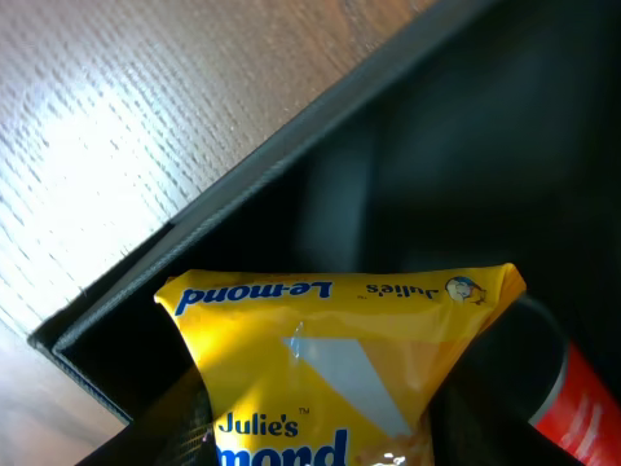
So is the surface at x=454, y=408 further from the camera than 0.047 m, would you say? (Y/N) Y
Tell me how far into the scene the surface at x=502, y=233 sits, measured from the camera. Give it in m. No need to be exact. 0.16 m.
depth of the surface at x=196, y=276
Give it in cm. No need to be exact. Somewhere near 9 cm.
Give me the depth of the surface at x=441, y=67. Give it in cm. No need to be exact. 14 cm.
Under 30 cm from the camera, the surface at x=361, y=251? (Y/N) Y
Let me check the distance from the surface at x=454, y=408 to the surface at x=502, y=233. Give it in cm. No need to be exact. About 11 cm.
